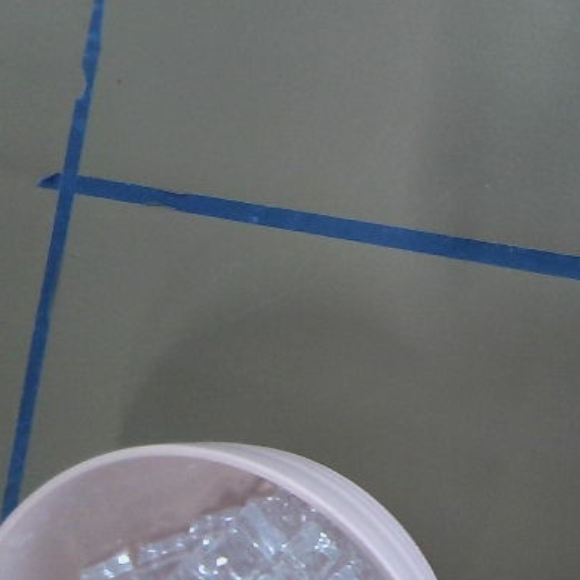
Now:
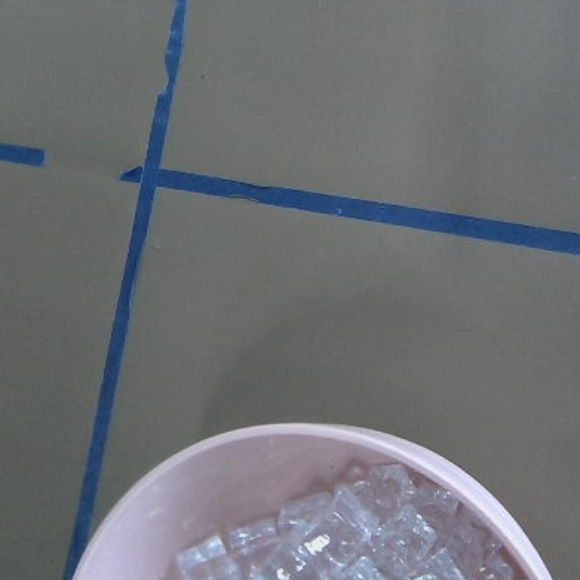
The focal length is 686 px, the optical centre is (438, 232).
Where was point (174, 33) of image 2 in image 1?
[91, 36]
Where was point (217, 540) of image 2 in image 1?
[125, 556]
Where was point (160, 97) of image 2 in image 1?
[78, 101]
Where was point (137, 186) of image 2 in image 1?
[55, 193]
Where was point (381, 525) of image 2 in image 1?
[286, 542]
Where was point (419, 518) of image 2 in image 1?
[322, 536]
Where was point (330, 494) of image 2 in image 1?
[240, 509]
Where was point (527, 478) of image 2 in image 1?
[439, 492]
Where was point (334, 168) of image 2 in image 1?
[250, 175]
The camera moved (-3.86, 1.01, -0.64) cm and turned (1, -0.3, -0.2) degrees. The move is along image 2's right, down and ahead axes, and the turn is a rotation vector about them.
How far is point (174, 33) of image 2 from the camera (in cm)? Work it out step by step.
Same point in image 1: (91, 36)
Lens distortion: small
Corrected for the turn = (91, 36) rotated by (-1, 0.3, 0.2) degrees = (98, 48)
Disparity in x = 98 - 174 = -76 px
Pixels from centre = 98 - 438 = -340 px
Depth = (focal length * move right - pixels from centre * move ahead) / disparity = (686 * (-3.86) - (-340) * (-0.64)) / (-76) = (-2647.96 - 217.6) / (-76) = -2865.56 / (-76) = 37.7 cm
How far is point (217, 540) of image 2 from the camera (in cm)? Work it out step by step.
Same point in image 1: (125, 556)
Lens distortion: small
Corrected for the turn = (125, 556) rotated by (-1, 0.3, 0.2) degrees = (126, 569)
Disparity in x = 126 - 217 = -91 px
Pixels from centre = 126 - 438 = -312 px
Depth = (focal length * move right - pixels from centre * move ahead) / disparity = (686 * (-3.86) - (-312) * (-0.64)) / (-91) = (-2647.96 - 199.68) / (-91) = -2847.64 / (-91) = 31.3 cm
